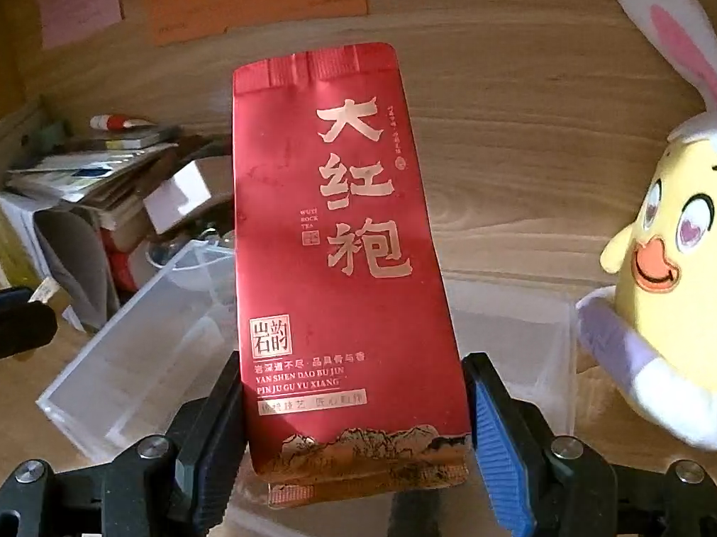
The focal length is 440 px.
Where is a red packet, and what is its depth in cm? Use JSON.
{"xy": [349, 355], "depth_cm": 10.1}
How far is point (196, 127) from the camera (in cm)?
37.7
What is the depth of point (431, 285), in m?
0.112
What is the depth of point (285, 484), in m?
0.099
